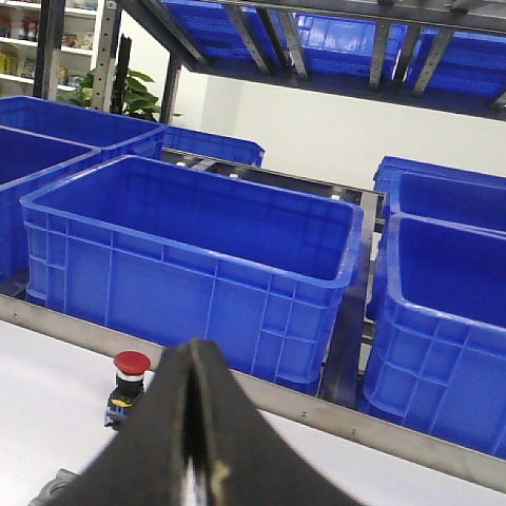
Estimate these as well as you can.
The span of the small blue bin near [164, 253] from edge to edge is 42.0 centimetres.
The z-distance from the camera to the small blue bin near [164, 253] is 62.5 centimetres.
